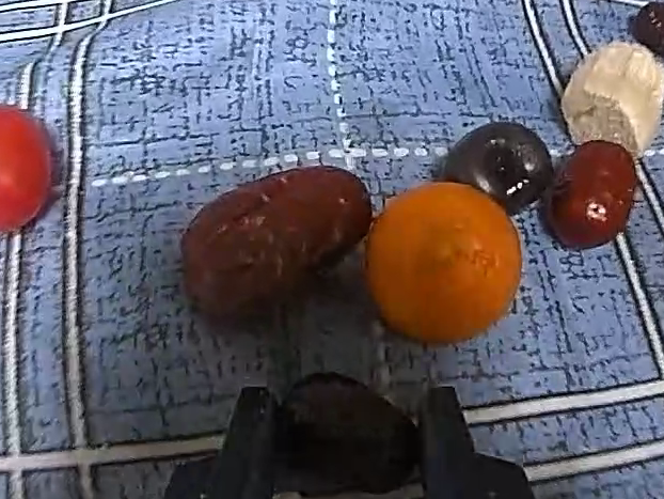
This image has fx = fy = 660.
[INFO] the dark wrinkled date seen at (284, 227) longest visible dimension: 43 mm.
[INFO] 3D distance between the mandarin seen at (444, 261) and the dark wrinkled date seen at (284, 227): 32 mm.
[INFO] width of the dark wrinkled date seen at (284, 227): 23 mm.
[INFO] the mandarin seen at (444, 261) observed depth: 127 mm.
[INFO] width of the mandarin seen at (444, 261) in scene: 32 mm.
